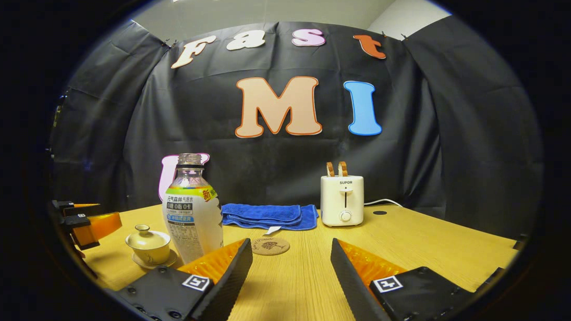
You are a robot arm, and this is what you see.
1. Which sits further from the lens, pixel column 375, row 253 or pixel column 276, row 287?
pixel column 375, row 253
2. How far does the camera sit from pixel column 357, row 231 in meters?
0.392 m
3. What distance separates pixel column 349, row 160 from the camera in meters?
0.677 m
